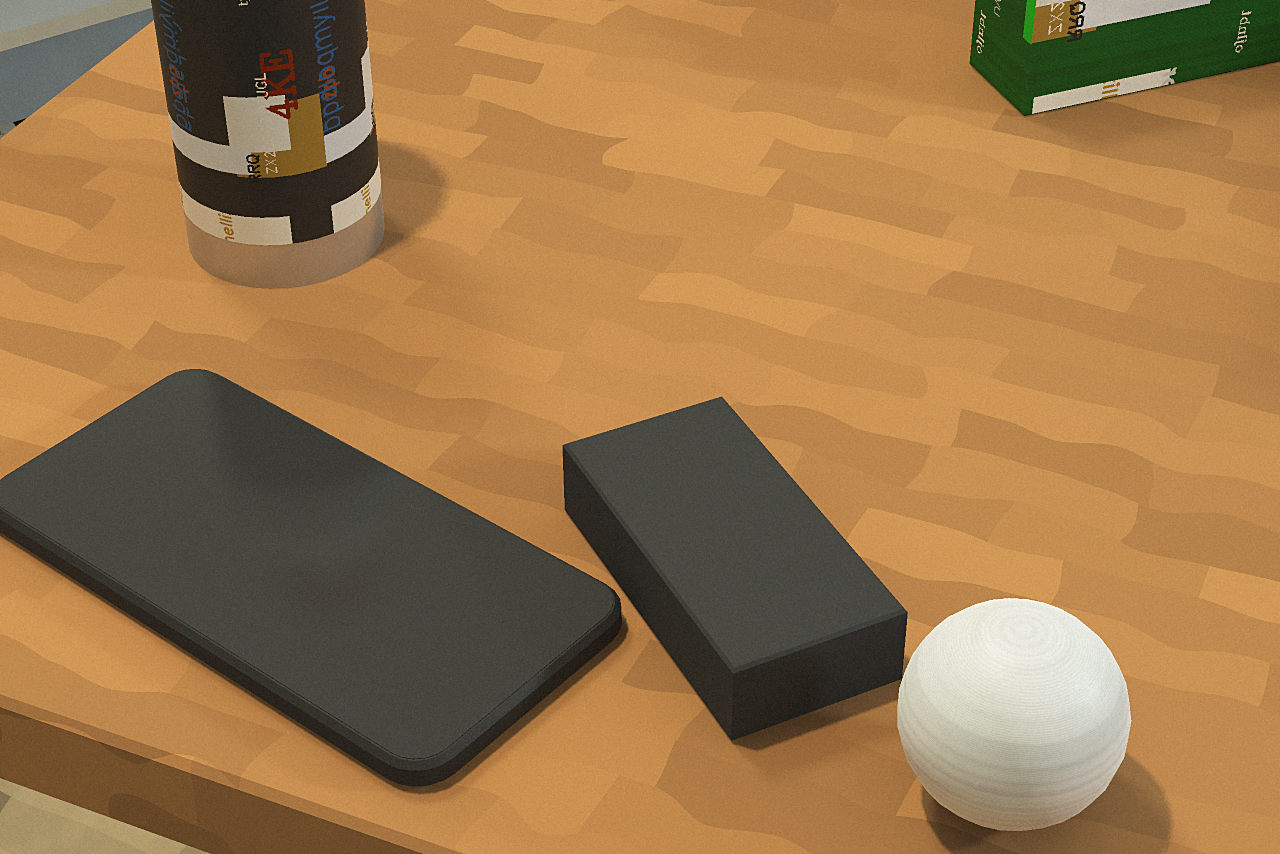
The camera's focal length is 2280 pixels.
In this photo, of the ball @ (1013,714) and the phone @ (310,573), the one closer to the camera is the ball.
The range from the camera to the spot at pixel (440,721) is 50.7 cm.
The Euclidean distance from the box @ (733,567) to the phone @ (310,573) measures 10.3 cm.
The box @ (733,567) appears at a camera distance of 52.6 cm.
